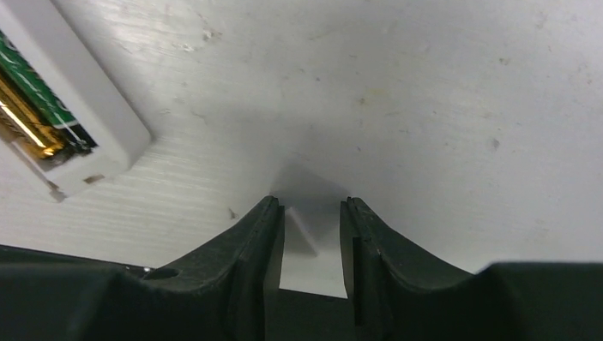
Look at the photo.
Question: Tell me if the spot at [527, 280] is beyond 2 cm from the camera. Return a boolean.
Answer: true

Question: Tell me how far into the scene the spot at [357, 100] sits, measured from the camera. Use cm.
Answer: 13.0

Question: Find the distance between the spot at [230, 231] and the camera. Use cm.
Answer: 10.4

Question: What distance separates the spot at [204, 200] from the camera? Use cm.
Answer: 15.1

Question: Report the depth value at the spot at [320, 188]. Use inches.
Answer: 5.8

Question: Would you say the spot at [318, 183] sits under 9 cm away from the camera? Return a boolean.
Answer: false

